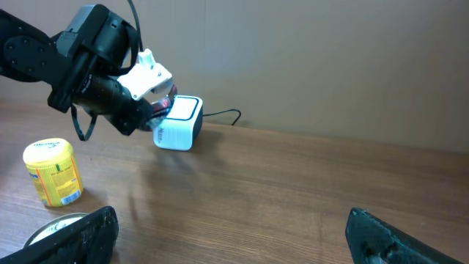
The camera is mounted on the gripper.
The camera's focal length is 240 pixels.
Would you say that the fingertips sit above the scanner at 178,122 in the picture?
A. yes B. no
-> B. no
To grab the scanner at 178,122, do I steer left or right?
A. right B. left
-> B. left
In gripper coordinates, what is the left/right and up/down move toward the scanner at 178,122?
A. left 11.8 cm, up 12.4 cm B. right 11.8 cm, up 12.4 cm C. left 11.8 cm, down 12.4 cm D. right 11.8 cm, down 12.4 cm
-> C. left 11.8 cm, down 12.4 cm
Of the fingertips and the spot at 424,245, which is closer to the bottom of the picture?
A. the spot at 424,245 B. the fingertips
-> A. the spot at 424,245
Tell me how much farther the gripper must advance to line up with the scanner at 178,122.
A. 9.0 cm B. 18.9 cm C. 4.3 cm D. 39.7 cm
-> D. 39.7 cm
